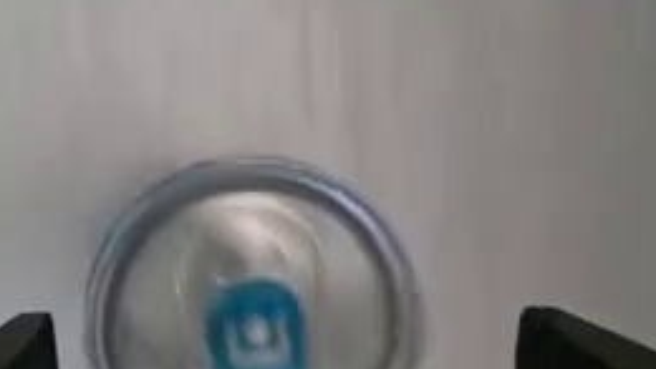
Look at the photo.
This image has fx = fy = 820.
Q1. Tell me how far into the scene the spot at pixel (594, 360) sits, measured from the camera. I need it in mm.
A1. 93 millimetres.

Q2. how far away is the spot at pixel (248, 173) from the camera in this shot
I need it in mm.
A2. 260 millimetres.

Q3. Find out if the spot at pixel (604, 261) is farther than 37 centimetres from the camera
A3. No.

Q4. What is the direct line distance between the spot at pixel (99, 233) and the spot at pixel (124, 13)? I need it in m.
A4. 0.068 metres.

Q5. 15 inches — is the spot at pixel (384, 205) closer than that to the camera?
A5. Yes.

